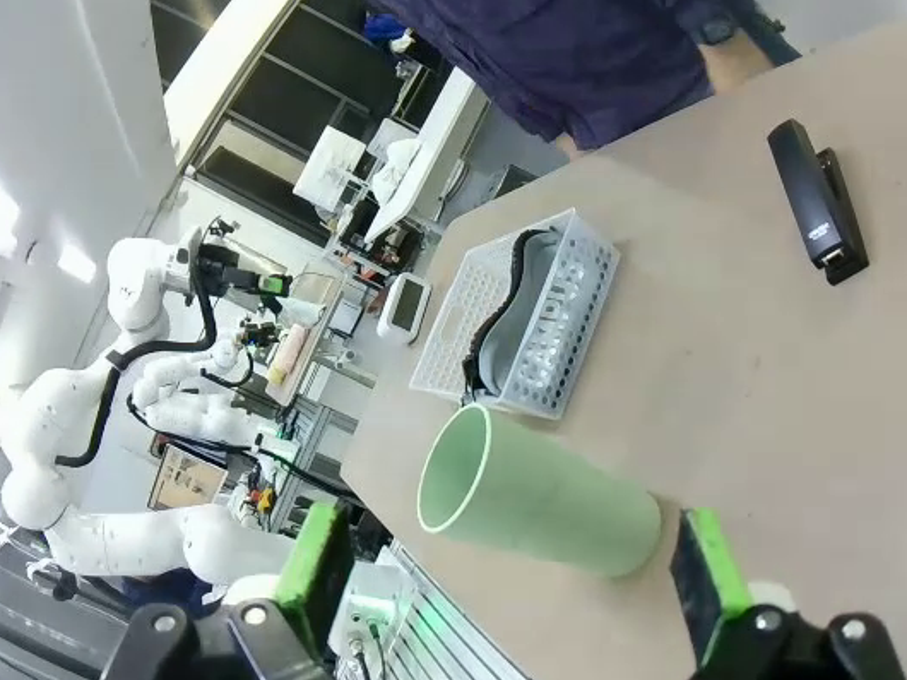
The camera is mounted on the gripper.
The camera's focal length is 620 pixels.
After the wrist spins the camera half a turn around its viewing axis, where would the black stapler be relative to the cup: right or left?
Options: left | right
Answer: left
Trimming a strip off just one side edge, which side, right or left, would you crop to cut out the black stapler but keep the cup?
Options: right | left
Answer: right
